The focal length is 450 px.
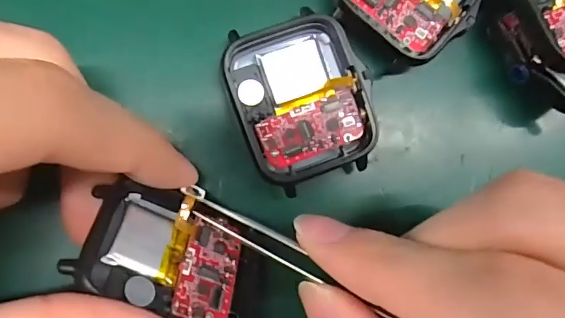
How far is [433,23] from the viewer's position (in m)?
0.140

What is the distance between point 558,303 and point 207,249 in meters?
0.078

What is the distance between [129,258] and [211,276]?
0.021 m

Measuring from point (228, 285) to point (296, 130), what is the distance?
47 mm

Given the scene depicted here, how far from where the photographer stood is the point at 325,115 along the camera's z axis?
13.2 cm

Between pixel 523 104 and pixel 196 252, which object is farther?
pixel 523 104

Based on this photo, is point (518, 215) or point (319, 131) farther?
point (319, 131)

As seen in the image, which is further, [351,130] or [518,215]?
[351,130]

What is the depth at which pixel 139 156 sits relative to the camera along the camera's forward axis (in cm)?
10.2

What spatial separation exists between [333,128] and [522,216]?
0.181ft

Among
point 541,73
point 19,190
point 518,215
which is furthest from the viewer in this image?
point 541,73

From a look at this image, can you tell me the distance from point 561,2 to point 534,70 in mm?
21

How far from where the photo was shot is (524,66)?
0.139 m

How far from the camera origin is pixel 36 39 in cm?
9.4

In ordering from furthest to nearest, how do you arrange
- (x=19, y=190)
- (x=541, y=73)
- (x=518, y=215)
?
(x=541, y=73)
(x=19, y=190)
(x=518, y=215)

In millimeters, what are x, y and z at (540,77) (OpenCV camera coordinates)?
(75, -24, 137)

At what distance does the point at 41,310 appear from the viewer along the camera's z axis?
8.5 cm

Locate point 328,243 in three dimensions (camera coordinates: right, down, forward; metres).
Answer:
(0.011, 0.021, 0.111)

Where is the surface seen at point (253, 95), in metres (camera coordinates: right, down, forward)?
(-0.008, -0.018, 0.127)

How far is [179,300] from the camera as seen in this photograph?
0.351ft

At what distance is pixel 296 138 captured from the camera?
13.0cm

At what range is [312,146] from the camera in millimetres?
131
